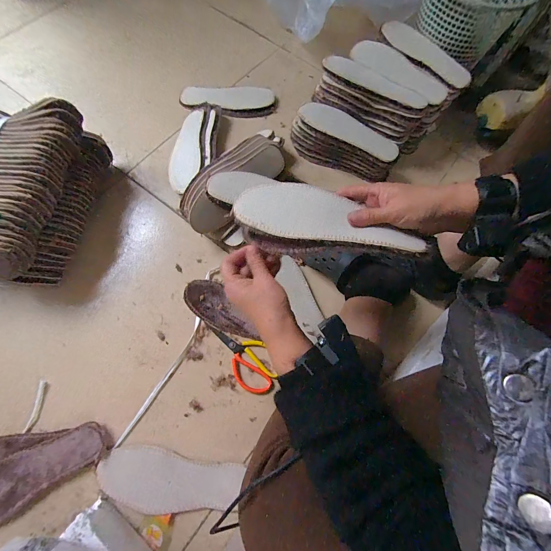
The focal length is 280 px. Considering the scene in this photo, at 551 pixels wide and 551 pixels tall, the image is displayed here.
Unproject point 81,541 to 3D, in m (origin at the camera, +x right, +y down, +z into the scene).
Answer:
(-0.272, 0.374, 0.392)

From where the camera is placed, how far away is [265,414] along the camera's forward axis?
1.720ft

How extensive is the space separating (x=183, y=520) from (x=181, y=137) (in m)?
0.773

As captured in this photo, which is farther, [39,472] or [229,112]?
[229,112]

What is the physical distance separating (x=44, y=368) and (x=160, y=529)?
0.357 meters

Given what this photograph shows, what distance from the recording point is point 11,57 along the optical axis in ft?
2.413

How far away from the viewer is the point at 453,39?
2.571 feet

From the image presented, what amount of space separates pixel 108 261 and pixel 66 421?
30.8 cm

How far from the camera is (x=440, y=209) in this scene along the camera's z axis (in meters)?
0.317

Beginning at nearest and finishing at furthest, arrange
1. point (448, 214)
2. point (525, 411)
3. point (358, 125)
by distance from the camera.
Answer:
point (525, 411) < point (448, 214) < point (358, 125)

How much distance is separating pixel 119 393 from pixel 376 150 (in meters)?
0.736

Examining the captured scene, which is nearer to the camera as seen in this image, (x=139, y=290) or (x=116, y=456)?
(x=116, y=456)

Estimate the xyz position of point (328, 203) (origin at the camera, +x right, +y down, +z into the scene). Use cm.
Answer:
(6.8, -9.3, 36.1)

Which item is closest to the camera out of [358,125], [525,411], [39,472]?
[525,411]

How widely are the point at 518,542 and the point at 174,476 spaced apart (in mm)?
523

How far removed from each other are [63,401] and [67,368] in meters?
0.058

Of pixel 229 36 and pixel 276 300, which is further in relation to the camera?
pixel 229 36

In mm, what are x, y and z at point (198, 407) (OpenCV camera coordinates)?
(-143, 247, 520)

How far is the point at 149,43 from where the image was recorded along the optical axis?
2.690 ft

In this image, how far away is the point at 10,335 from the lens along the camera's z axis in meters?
0.549

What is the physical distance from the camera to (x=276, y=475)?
0.329 meters

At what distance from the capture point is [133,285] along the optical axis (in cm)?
59.3

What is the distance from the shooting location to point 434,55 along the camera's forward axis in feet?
2.173
